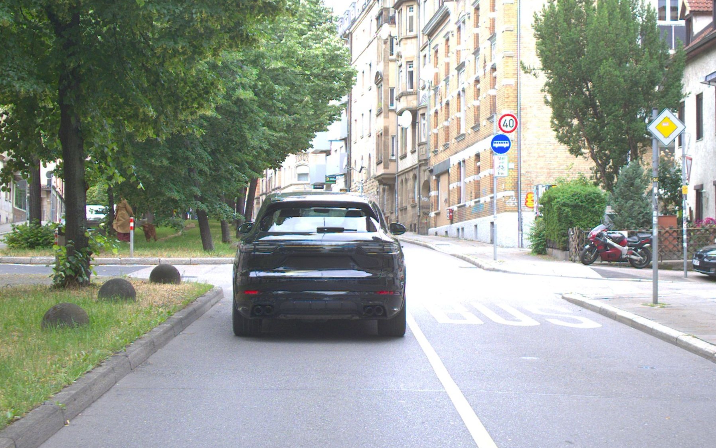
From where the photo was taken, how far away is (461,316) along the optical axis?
1957 centimetres

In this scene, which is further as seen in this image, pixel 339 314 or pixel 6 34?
pixel 6 34

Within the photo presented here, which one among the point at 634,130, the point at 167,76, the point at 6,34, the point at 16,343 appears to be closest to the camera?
the point at 16,343

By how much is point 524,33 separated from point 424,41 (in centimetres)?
2447

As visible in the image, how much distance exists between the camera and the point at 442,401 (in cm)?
1063

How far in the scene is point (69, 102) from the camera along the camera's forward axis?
19.9 metres

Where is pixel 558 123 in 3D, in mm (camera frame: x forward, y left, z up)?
(53285, -7787, 3871)

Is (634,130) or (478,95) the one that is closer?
(634,130)

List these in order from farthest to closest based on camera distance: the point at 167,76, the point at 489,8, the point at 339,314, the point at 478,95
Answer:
the point at 478,95 > the point at 489,8 > the point at 167,76 > the point at 339,314

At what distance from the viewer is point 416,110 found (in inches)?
3057

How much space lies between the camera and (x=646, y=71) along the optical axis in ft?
132

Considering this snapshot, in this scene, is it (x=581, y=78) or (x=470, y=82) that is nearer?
(x=581, y=78)

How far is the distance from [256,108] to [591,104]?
10.8 metres

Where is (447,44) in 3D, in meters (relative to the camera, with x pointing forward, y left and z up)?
(71.65, -4.70, 9.32)

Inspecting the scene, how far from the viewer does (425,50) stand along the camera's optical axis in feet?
254

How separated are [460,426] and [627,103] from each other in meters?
33.2

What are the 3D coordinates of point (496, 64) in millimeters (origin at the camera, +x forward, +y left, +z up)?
(57606, -5850, 6655)

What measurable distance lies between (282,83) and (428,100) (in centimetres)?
3957

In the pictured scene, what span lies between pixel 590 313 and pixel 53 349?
11.1m

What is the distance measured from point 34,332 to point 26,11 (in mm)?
6655

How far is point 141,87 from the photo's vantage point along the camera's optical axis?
18.8 metres

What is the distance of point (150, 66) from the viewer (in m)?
19.0

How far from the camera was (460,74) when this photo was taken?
6813 centimetres
